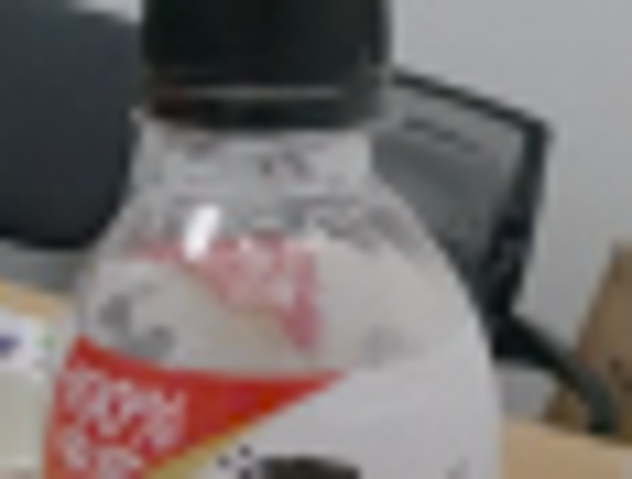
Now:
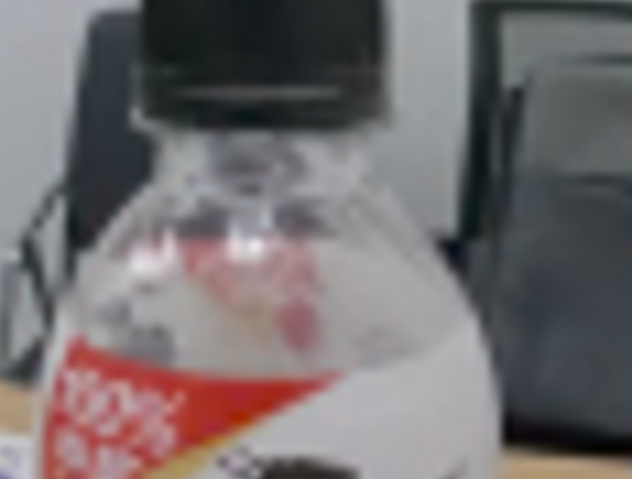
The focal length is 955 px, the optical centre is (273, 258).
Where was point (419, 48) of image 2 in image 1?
hidden
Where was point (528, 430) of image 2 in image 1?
hidden
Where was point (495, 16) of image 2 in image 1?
hidden
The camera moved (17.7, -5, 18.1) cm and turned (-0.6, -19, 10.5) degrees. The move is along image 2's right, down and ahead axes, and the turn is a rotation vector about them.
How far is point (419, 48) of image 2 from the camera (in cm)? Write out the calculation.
In image 1: hidden, so can't triangulate
Estimated depth ≈ 149.6 cm
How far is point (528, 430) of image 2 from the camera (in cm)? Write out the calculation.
In image 1: hidden, so can't triangulate
Estimated depth ≈ 100.6 cm
